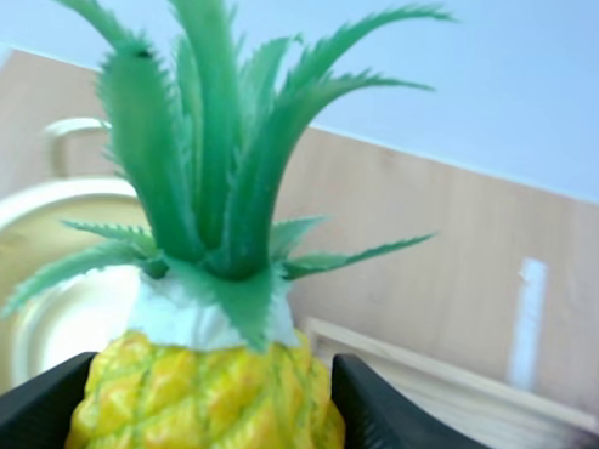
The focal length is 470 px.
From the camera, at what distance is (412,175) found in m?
0.35

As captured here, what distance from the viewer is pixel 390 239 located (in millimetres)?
324

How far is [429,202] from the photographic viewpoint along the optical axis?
33.9 cm

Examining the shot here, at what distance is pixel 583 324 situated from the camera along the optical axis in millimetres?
300

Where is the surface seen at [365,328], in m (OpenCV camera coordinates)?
(0.041, 0.065, 0.295)

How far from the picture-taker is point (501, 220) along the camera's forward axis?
0.33 meters

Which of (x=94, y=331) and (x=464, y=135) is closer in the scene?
(x=94, y=331)

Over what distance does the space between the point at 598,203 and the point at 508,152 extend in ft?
0.26

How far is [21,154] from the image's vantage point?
0.35 m

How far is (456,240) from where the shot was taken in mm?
325

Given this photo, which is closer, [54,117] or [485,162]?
[485,162]

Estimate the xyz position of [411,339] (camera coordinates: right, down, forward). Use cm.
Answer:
(6.9, 7.1, 29.3)

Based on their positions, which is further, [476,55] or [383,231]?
[383,231]

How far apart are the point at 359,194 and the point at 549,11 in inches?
5.96

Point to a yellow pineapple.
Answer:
[212, 430]

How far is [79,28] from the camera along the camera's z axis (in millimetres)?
351

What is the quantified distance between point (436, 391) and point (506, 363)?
0.167ft

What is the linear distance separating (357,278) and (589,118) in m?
0.16
